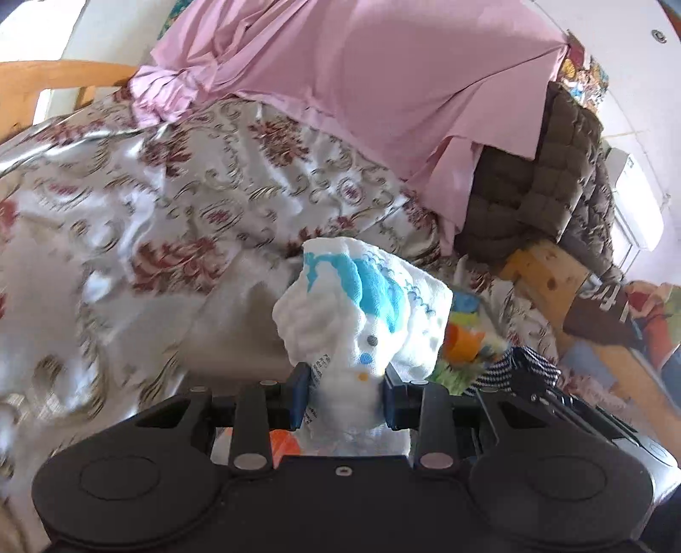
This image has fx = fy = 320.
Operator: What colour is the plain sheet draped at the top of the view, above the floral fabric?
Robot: The plain sheet is pink.
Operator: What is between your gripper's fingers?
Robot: A bunched-up soft cloth
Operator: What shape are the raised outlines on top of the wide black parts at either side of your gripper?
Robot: Round
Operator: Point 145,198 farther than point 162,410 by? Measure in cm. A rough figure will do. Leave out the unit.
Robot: 27
